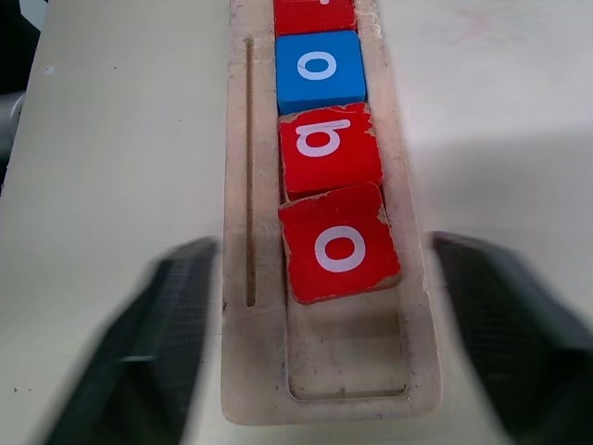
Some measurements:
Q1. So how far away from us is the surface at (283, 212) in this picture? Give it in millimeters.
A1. 115 millimeters.

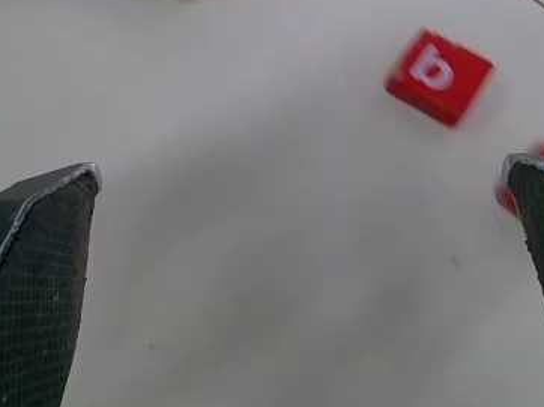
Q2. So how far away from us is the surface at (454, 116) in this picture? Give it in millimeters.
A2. 225 millimeters.

